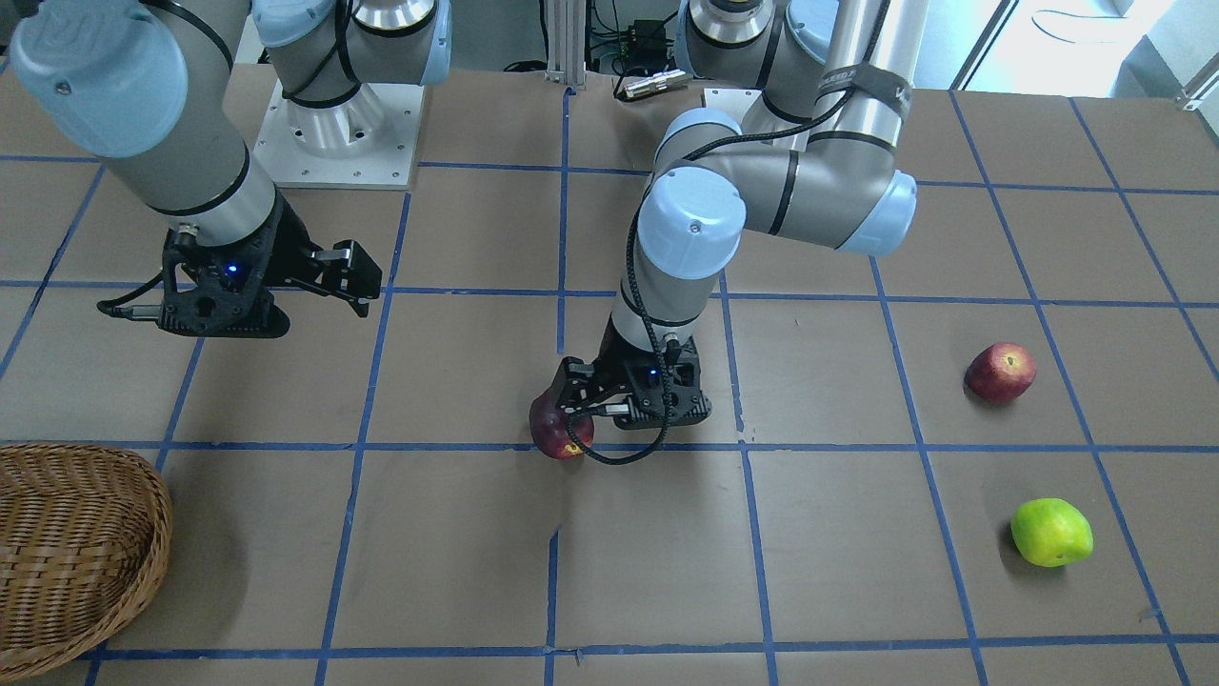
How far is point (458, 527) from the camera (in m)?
0.797
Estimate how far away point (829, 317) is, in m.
0.975
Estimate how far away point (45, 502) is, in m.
0.771
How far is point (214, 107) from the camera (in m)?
0.402
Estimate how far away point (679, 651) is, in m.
0.739
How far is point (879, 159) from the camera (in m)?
0.550
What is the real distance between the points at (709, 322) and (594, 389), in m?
0.327
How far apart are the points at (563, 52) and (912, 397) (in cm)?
79.6
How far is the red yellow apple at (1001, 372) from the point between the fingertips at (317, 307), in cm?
82.8
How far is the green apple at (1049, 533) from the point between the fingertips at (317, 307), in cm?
83.0
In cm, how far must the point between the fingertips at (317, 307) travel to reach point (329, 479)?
27.6
